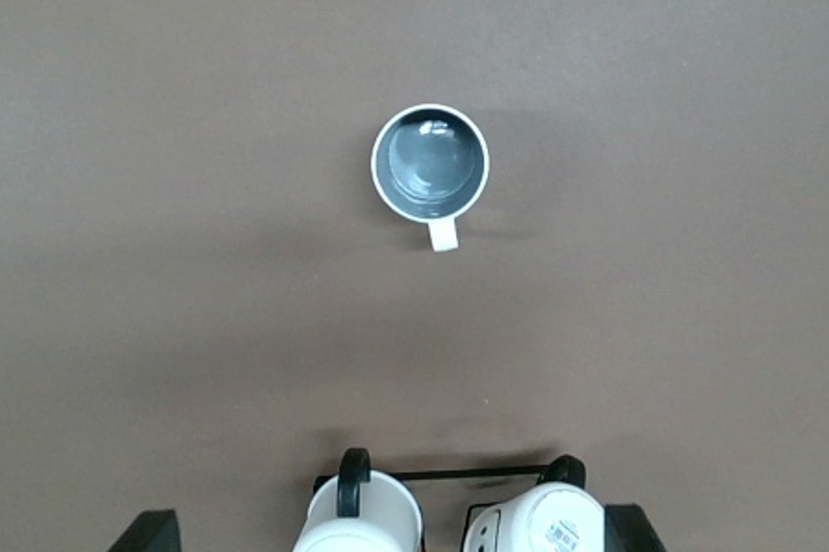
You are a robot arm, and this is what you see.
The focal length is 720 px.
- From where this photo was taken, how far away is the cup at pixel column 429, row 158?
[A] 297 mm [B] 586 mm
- B
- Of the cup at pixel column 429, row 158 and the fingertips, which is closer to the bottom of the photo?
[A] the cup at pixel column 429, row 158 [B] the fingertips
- B
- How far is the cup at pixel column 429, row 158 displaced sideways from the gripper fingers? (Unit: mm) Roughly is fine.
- right 6 mm
